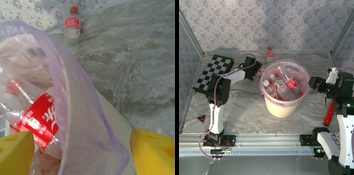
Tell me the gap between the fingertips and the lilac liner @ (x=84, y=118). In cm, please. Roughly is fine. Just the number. 3
